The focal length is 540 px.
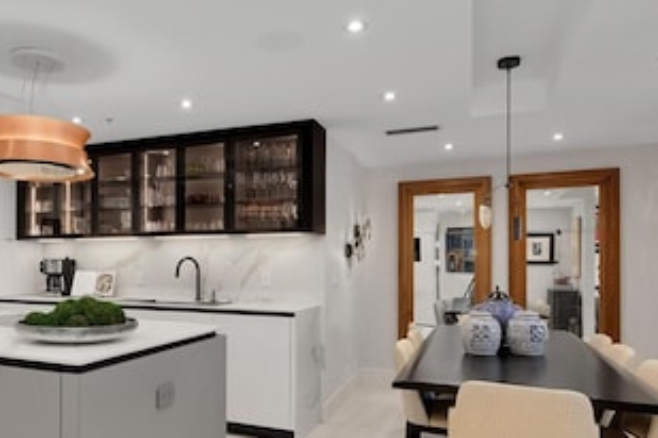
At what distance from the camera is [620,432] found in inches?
112

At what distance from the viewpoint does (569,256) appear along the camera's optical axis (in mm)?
6374

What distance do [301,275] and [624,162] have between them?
11.7 feet

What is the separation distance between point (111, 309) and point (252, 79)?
1.89m

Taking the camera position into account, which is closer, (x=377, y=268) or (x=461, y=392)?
(x=461, y=392)

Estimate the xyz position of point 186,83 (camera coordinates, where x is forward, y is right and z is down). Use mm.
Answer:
(3456, -943, -861)

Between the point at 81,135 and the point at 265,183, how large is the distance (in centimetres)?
207

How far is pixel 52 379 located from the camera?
164 centimetres

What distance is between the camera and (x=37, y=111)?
12.8 feet

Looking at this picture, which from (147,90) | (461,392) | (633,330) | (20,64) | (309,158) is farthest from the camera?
(633,330)

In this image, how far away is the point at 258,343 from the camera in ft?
12.9

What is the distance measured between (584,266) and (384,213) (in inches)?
83.3

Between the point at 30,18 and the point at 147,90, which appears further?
the point at 147,90

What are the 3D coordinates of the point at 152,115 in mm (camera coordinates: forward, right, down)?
(4120, -1404, -800)

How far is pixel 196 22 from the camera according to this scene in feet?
8.65

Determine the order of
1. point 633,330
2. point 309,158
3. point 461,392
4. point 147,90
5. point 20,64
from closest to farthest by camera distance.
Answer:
1. point 461,392
2. point 20,64
3. point 147,90
4. point 309,158
5. point 633,330

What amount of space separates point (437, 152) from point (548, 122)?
3.88 ft

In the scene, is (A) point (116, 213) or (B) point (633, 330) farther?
(B) point (633, 330)

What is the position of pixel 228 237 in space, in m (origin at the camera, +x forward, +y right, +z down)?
(4.81, -0.94, 0.17)

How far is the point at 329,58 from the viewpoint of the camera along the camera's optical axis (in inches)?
126

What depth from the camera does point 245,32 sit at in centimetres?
279

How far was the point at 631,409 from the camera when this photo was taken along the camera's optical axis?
223 centimetres

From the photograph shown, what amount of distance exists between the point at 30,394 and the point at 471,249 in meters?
5.47
